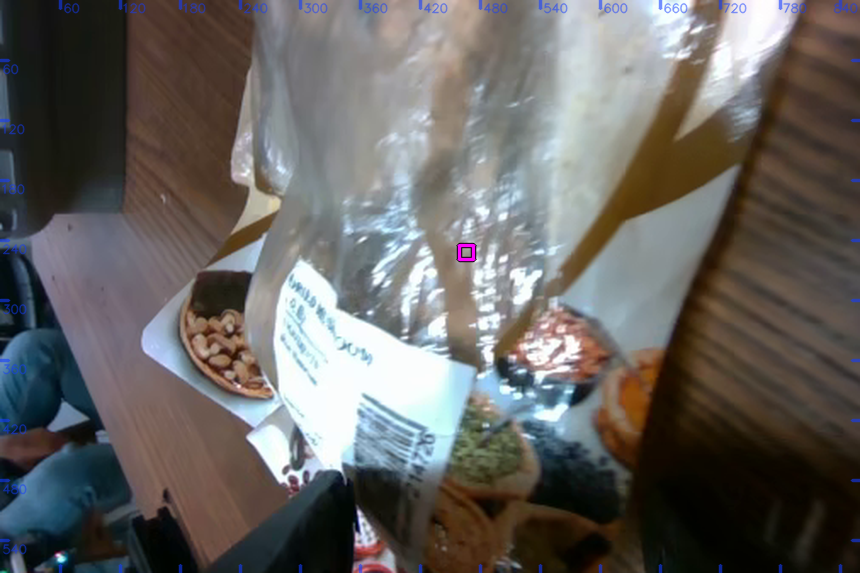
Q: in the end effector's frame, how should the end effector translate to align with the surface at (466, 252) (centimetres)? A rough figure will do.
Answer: Left: 1 centimeter, up: 4 centimeters.
